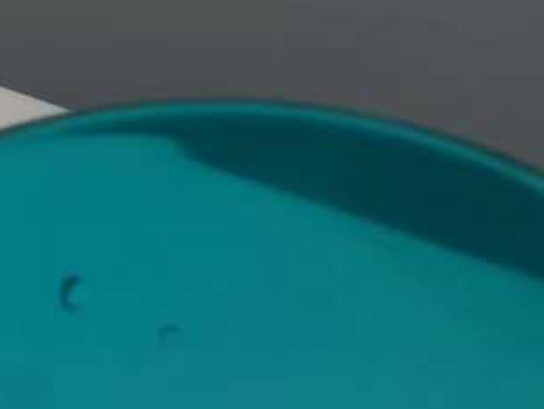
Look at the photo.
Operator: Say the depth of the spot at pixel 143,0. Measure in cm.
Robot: 40.4 cm
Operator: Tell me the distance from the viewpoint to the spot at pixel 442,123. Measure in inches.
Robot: 15.3 in
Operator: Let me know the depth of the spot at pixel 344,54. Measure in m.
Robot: 0.386 m
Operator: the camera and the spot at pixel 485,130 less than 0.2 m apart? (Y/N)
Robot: N
